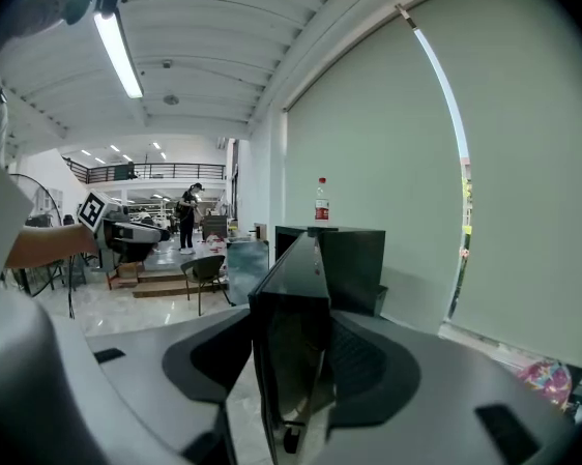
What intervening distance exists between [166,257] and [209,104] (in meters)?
3.20

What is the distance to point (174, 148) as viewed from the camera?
4.79 metres

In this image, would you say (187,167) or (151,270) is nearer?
(151,270)

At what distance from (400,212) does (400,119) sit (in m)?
0.56

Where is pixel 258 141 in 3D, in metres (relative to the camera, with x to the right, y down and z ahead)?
(-0.529, -1.496, 2.323)

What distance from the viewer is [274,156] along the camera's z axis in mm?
1912

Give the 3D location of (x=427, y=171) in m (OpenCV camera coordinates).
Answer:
(0.693, -0.314, 0.621)

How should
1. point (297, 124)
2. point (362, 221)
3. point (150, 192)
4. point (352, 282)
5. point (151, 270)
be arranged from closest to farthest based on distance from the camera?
point (352, 282) → point (362, 221) → point (297, 124) → point (151, 270) → point (150, 192)

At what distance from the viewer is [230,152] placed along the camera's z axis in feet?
17.51

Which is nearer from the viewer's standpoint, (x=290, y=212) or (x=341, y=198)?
(x=341, y=198)

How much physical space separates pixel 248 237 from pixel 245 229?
1060 millimetres

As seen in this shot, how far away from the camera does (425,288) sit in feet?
2.17

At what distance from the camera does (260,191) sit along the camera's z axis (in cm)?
224.6

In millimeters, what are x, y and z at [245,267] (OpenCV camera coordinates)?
(-557, 436, 1857)

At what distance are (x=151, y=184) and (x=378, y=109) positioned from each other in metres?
7.11

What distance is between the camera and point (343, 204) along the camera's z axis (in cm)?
117.2

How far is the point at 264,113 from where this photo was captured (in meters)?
2.08

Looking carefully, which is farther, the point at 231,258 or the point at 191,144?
the point at 191,144

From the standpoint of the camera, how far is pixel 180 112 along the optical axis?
1.96 metres

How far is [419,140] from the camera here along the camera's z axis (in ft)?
2.04

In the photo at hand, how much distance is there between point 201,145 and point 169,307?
20.204ft

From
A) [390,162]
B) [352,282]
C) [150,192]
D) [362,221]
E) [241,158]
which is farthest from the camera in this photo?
[150,192]

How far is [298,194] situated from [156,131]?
2.81 metres
